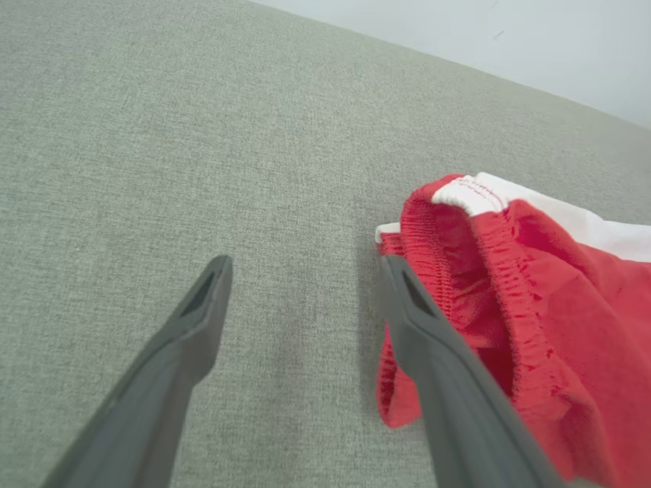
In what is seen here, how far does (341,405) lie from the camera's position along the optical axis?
0.478ft

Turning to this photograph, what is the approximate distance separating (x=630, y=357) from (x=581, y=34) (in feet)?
1.994

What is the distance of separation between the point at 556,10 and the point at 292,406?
25.62 inches

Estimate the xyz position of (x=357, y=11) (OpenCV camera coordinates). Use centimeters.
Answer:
(4.5, -32.4, 50.1)

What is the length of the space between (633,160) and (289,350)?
397mm

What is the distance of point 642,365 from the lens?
0.149 metres

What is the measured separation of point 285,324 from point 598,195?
26.6 cm

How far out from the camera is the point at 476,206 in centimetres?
13.4

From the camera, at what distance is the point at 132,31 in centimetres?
22.9

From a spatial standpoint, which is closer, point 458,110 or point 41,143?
point 41,143

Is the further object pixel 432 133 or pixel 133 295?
pixel 432 133

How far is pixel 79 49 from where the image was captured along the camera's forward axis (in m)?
0.205

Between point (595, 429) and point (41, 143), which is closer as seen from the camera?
point (595, 429)

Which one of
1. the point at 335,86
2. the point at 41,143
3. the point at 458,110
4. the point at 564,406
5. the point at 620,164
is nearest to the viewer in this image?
the point at 564,406

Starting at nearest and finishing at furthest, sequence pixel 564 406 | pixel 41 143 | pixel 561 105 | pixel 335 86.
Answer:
pixel 564 406 → pixel 41 143 → pixel 335 86 → pixel 561 105

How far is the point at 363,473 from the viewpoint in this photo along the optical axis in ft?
0.453

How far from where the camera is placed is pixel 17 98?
17.1 cm

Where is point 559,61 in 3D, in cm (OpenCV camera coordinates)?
(37.1, -29.0, 58.8)

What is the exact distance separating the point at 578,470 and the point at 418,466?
2.53 inches

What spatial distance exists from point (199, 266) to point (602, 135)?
0.420 m

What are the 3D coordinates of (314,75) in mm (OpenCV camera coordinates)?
(-8, -119, 257)

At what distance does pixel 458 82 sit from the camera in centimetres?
33.6

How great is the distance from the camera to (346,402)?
0.147m
